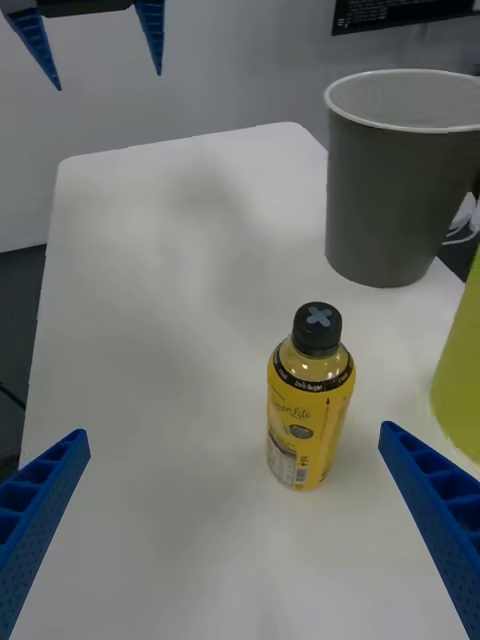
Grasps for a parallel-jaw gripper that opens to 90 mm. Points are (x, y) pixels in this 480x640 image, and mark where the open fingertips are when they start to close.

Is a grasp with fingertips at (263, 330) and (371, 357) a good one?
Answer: Yes

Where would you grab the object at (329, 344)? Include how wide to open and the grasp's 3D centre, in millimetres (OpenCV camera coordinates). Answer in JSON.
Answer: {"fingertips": [[266, 329], [361, 378]], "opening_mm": 73, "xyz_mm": [50, 20, 265]}

